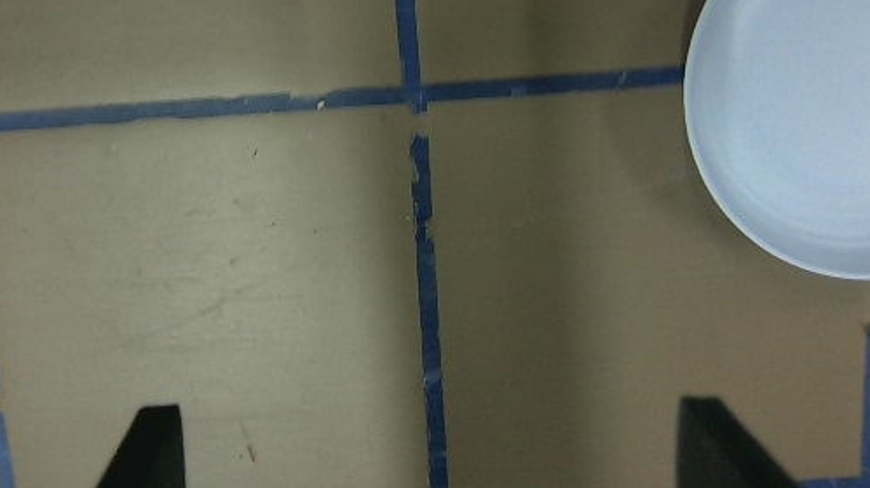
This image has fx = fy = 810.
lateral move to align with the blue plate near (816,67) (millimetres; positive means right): +220
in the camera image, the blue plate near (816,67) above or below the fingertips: above
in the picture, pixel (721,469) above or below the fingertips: below
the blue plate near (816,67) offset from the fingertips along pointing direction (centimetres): 25.7
